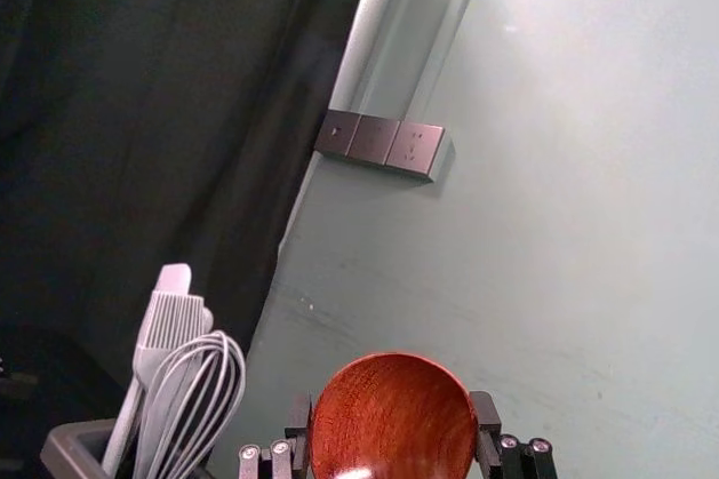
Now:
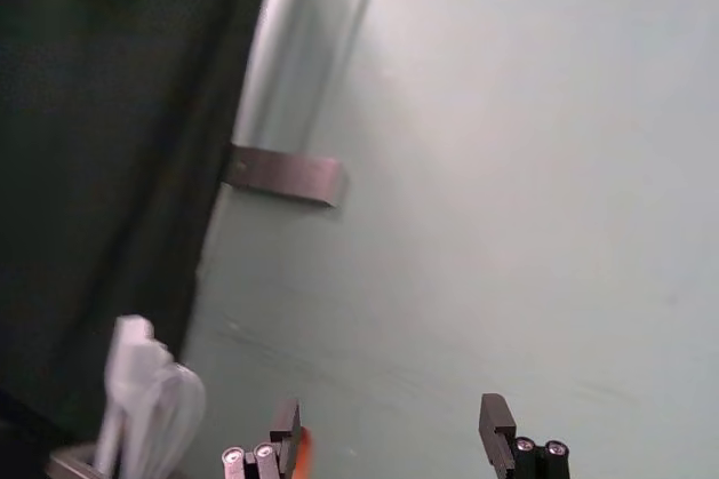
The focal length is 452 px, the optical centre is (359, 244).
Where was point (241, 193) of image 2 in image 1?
[332, 162]
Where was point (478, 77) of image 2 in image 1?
[631, 28]
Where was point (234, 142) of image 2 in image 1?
[331, 106]
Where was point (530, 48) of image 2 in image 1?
out of view
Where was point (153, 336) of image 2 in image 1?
[228, 307]
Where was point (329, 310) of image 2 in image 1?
[418, 299]
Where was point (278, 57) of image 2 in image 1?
[384, 15]
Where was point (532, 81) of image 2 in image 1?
[710, 30]
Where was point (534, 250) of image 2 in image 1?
[694, 249]
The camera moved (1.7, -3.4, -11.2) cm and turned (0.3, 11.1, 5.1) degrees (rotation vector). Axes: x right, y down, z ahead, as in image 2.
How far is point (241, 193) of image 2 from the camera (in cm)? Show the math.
In image 1: (332, 162)
Lens distortion: small
With the camera's turn undone = (332, 162) rotated by (-0.3, -11.1, -5.1) degrees = (235, 169)
Shift in y = 169 - 193 = -24 px
Pixels from centre = 169 - 244 = -75 px
Depth = (focal length * move down - pixels from centre * move ahead) / shift = (452 * (-3.4) - (-75) * (-11.2)) / (-24) = (-1536.8 - 840) / (-24) = -2376.8 / (-24) = 99.0 cm
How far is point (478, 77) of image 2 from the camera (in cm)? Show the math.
In image 1: (631, 28)
Lens distortion: small
With the camera's turn undone = (631, 28) rotated by (-0.3, -11.1, -5.1) degrees = (505, 31)
Shift in y = 31 - 77 = -46 px
Pixels from centre = 31 - 244 = -213 px
Depth = (focal length * move down - pixels from centre * move ahead) / shift = (452 * (-3.4) - (-213) * (-11.2)) / (-46) = (-1536.8 - 2385.6) / (-46) = -3922.4 / (-46) = 85.3 cm
